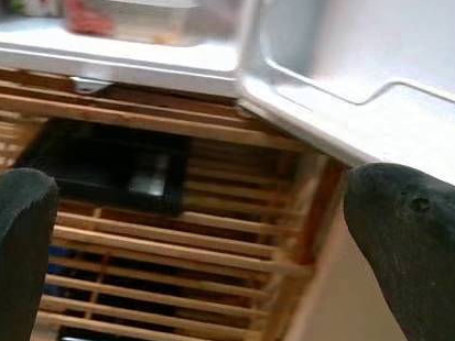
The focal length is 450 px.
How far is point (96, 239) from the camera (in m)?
0.59
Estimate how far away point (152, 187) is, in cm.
63.3
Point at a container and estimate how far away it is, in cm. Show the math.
Pixel: (123, 12)
Opposite edges: (65, 6), (187, 18)
Size in the image = √((187 - 65)² + (18 - 6)²) = 123 px
True size ≈ 15.6 cm
Depth = focal length × true size / size in the image = 450 × 15.6 / 123 = 57.1 cm
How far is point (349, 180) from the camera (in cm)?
10.2
